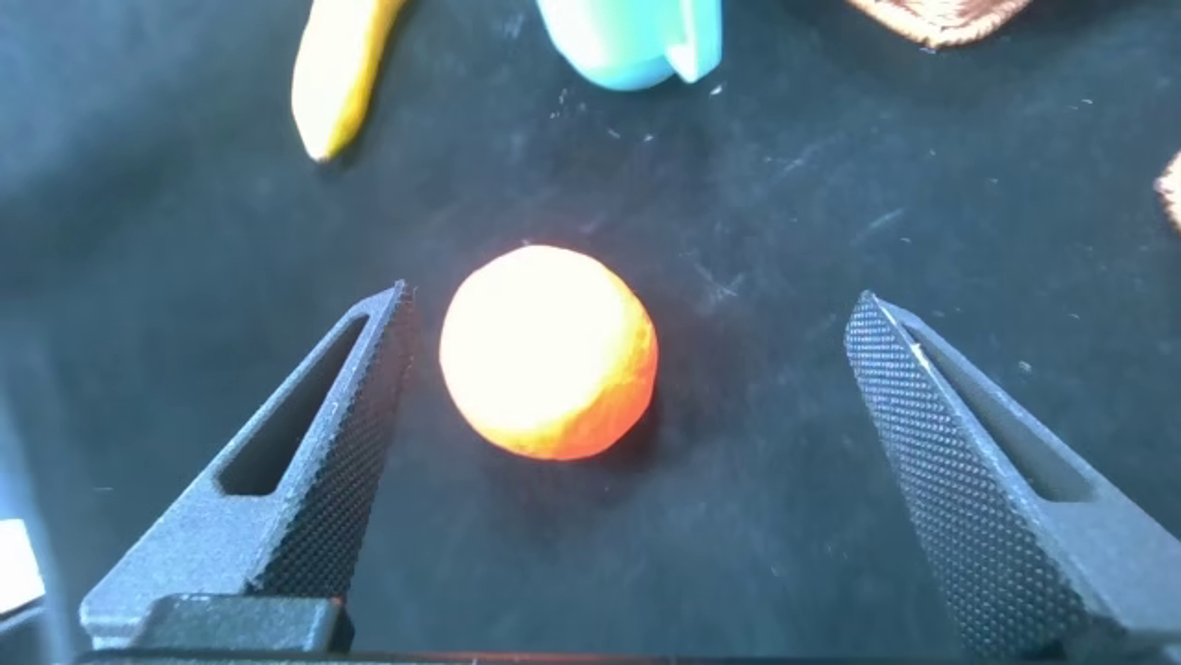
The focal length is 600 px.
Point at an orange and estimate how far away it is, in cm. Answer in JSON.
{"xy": [547, 344], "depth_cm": 18.0}
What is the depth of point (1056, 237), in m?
0.212
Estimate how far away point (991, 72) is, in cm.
23.6
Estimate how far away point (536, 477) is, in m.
0.236
